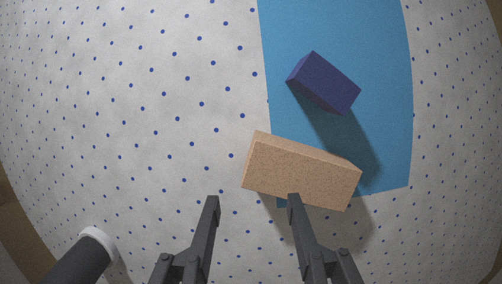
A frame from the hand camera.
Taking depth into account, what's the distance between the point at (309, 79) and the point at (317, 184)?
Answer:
0.104 m
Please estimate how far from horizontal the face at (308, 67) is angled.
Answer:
0°
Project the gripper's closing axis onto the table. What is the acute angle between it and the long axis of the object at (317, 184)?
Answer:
19°
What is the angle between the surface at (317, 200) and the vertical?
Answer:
90°
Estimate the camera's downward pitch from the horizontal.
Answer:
78°
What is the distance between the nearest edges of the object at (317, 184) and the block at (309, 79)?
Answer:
0.047 m
